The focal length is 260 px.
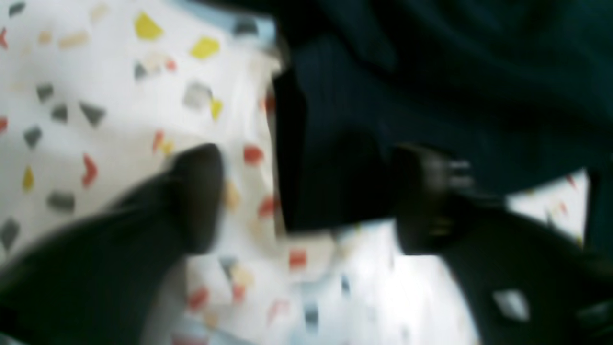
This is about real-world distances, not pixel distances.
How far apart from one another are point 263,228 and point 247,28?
0.297 feet

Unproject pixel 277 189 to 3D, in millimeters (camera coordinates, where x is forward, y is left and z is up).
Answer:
(116, 15, -6)

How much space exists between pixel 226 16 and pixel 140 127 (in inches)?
2.42

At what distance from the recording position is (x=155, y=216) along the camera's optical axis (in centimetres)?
6.9

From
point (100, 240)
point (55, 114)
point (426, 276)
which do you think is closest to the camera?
point (100, 240)

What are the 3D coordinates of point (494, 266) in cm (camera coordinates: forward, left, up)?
(6.5, -4.6, -2.3)

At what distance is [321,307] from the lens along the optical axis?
0.116 metres

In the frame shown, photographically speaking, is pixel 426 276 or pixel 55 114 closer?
pixel 55 114

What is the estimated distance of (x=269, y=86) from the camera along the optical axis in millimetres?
110

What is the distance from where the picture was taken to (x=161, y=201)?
0.071 m

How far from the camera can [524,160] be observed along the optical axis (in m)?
0.130

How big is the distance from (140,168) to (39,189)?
0.036 metres

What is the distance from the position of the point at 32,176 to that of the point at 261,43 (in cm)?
10.4

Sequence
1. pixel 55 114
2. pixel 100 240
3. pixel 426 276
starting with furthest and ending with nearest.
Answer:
pixel 426 276
pixel 55 114
pixel 100 240

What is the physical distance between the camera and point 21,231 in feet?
0.311

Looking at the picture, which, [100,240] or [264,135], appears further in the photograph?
[264,135]

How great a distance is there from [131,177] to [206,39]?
6.6cm

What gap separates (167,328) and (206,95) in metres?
0.096

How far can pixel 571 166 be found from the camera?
131 millimetres

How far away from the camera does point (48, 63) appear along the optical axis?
0.327 ft

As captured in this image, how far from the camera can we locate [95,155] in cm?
10.1

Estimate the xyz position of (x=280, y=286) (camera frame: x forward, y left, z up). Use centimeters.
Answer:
(11.3, 1.4, -4.8)

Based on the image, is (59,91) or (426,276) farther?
(426,276)
